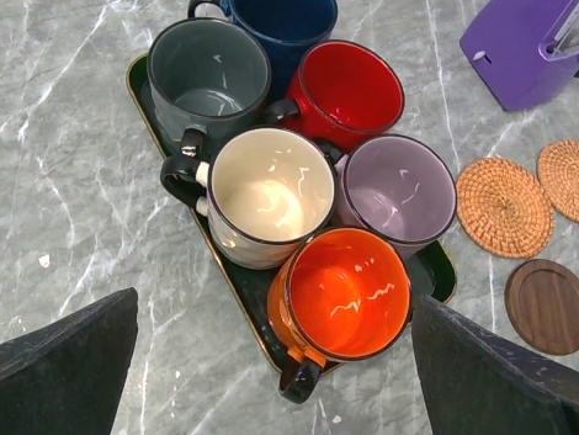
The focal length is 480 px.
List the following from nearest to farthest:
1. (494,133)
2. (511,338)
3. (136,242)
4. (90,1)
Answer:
(136,242) < (511,338) < (90,1) < (494,133)

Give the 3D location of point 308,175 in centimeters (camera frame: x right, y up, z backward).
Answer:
(1.4, 3.1, -36.3)

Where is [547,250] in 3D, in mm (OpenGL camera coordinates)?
(253, -33, -466)

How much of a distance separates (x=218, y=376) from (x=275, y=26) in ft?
1.01

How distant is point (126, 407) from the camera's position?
0.34 metres

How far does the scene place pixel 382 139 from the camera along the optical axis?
365mm

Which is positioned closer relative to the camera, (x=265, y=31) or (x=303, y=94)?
(x=303, y=94)

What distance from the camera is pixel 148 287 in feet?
1.24

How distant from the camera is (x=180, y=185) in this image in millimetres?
358

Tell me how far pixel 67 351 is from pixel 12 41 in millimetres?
434

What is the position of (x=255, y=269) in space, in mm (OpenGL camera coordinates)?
(-27, -42, -387)

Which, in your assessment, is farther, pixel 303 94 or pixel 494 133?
pixel 494 133

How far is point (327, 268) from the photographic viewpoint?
390 mm

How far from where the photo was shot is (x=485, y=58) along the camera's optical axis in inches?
20.54

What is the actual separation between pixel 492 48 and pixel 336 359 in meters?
0.39

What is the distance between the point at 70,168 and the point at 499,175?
402mm

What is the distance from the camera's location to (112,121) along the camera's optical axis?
0.43 meters

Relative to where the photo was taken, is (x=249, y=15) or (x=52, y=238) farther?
(x=249, y=15)

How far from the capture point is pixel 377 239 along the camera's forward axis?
329 millimetres

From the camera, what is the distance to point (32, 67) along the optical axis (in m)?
0.43

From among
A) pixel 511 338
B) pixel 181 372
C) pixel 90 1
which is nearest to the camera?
pixel 181 372

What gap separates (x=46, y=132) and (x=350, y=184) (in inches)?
10.24

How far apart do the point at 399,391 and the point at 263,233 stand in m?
0.17
